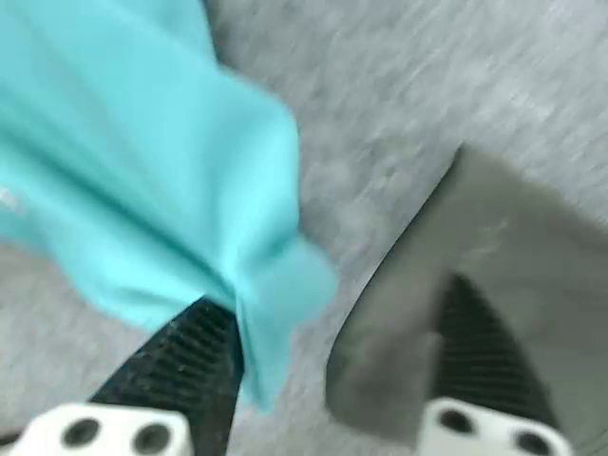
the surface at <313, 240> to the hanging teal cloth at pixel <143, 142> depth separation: 39 mm
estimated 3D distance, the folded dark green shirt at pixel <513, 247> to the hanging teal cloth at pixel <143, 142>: 172 mm
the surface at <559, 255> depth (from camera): 202 mm
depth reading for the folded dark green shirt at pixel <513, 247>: 203 mm
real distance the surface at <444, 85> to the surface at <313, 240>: 94 mm
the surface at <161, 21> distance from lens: 169 mm
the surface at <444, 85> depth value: 194 mm
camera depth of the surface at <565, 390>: 222 mm
